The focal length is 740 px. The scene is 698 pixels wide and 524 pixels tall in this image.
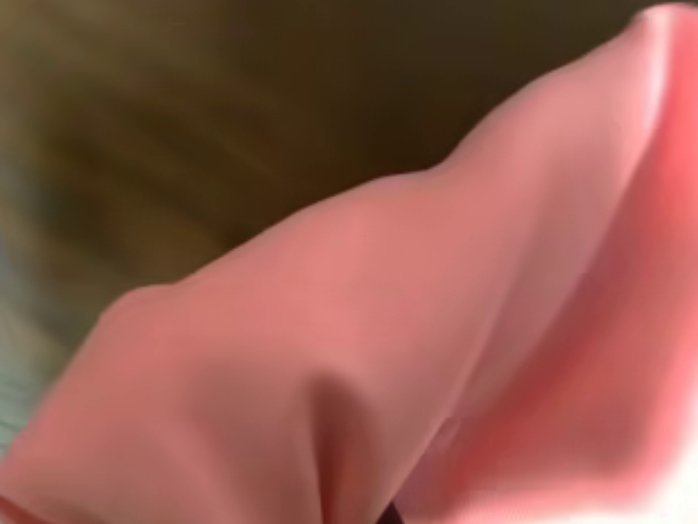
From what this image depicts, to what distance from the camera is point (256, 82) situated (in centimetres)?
13.8

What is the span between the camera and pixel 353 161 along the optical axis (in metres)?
0.15

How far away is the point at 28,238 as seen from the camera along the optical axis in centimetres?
12.7

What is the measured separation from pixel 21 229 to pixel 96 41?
3.6cm

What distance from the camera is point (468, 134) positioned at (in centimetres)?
15.4

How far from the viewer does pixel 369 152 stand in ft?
0.48

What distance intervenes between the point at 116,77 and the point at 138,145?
0.01 m

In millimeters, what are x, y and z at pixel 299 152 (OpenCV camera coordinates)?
(-10, -21, 142)

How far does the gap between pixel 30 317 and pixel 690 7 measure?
0.15m

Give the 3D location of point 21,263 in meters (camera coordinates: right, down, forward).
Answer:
(-0.059, 0.000, 0.127)

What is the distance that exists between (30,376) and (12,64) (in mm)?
56

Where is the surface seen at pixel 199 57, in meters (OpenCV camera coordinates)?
(-0.028, -0.038, 0.134)

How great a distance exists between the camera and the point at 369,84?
0.14 metres

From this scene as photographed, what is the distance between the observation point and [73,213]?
129mm

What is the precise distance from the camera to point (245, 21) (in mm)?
136

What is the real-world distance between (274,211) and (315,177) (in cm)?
1.1

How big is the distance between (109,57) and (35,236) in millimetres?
35

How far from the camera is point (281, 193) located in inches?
5.58
